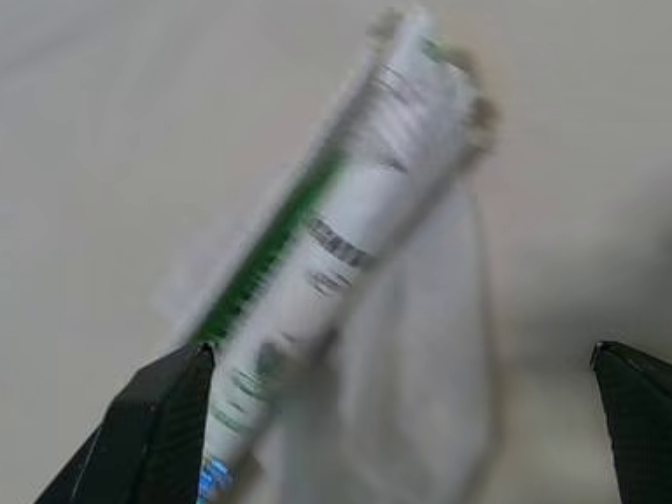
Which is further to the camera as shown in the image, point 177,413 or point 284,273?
point 284,273

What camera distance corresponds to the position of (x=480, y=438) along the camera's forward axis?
0.368 ft

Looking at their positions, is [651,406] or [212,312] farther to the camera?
[212,312]

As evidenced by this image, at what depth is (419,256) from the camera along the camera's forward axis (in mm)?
123

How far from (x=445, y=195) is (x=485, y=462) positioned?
0.148 feet

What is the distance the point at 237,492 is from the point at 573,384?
0.065 metres

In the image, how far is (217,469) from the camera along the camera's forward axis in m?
0.130

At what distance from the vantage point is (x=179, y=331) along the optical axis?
0.144 meters

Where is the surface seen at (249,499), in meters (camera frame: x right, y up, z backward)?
(-0.016, -0.046, -0.129)

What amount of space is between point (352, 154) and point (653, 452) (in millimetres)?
64

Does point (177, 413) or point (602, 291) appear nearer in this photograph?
point (177, 413)

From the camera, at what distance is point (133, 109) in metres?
0.178

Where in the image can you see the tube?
[322, 242]

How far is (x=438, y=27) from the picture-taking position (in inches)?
4.90

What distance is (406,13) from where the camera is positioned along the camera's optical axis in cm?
13.2

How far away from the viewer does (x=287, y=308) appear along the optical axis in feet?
0.406

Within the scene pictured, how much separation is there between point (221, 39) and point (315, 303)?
0.250 feet

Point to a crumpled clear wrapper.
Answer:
[391,480]

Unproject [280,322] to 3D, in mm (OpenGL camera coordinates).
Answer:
(-10, -13, -124)
